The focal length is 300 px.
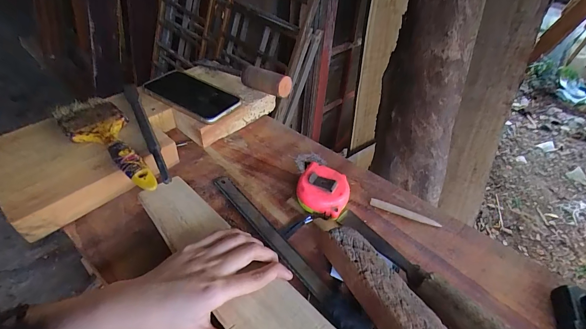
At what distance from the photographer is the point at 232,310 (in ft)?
0.87

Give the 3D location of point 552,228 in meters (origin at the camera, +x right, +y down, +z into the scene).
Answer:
(1.441, 0.358, 1.686)

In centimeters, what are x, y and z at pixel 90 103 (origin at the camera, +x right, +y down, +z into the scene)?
(-28.4, -8.6, 41.7)

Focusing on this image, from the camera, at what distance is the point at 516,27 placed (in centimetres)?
88.0

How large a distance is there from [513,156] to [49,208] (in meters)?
2.70

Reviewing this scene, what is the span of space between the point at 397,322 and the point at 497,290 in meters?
0.15

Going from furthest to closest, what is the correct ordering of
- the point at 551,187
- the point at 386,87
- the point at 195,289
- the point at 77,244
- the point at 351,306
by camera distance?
1. the point at 551,187
2. the point at 386,87
3. the point at 77,244
4. the point at 351,306
5. the point at 195,289

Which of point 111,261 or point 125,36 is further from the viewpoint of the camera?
point 125,36

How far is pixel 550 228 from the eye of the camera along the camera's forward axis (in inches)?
66.34

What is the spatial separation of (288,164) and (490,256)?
0.28m

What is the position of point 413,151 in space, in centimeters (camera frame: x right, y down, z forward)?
(41.7, -4.7, 104.9)

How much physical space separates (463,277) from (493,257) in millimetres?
52

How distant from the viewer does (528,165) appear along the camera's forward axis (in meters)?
2.16

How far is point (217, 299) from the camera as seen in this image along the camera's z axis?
0.811 feet

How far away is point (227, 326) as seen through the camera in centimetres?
25.5

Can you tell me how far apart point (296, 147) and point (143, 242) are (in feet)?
0.81

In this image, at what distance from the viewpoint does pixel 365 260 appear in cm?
29.8

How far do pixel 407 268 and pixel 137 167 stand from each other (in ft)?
1.04

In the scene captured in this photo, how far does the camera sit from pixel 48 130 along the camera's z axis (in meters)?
0.38

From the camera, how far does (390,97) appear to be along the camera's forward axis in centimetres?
118.9

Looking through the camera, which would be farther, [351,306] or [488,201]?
[488,201]

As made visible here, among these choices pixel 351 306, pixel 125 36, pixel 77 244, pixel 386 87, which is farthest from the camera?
pixel 125 36

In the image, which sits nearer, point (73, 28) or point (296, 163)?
point (296, 163)
